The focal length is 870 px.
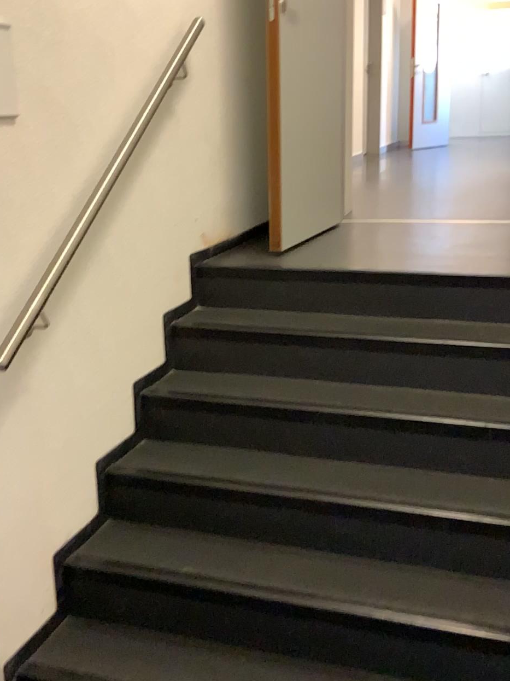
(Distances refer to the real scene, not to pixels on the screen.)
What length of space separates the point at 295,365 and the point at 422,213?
1557 mm

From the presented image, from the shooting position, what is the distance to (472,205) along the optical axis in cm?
433

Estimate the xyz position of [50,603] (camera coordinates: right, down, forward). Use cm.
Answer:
(-58, 74, 247)

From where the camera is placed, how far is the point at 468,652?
218 centimetres

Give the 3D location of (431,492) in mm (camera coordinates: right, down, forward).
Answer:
(494, 425, 2479)

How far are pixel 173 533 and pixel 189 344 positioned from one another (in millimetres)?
753

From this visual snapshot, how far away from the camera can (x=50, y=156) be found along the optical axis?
7.60 feet

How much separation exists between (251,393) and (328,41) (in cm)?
158

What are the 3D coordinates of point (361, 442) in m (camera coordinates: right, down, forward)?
(0.33, 0.32, 2.71)

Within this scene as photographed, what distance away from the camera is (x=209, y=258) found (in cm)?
347

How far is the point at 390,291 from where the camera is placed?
3.15m

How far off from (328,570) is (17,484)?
0.87 metres

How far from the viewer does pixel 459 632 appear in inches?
85.1

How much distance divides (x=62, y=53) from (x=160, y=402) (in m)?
1.15

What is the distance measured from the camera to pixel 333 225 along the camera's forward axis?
374cm

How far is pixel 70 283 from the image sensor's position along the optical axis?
2.45 metres

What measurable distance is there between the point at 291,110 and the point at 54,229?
1.48 metres

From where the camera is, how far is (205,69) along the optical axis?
3.38 meters
